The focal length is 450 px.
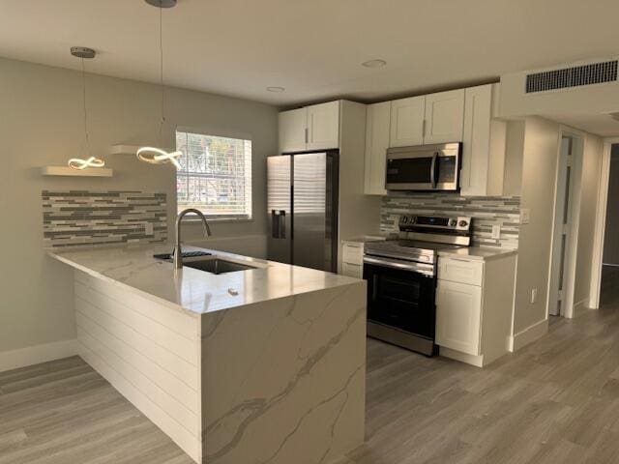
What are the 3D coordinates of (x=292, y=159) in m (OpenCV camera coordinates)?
(-0.17, -0.74, 4.49)

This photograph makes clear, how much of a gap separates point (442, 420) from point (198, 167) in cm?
307

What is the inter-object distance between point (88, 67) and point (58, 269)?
1614mm

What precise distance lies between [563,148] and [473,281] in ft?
7.94

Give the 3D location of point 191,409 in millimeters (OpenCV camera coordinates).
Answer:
(-533, 799, 2008)

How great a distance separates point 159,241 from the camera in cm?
409

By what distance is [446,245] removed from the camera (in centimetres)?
413

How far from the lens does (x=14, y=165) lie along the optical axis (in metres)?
3.32

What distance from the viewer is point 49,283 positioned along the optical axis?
3.56 m

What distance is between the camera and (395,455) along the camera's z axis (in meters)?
2.37

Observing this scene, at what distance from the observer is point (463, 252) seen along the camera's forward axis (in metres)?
3.61

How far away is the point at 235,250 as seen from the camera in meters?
4.62

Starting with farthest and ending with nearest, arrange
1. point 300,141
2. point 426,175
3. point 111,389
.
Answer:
point 300,141 > point 426,175 > point 111,389

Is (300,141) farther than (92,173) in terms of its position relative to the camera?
Yes

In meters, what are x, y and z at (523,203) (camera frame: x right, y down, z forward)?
(1.82, -0.24, 3.80)

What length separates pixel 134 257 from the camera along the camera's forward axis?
316 cm

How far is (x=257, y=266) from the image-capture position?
2936mm

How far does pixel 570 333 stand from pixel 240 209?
139 inches

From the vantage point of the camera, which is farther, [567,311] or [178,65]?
[567,311]

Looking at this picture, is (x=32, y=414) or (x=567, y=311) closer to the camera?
(x=32, y=414)

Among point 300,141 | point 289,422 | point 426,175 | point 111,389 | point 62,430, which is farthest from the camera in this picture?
point 300,141

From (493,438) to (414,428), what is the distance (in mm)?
440

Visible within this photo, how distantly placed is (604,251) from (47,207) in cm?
893
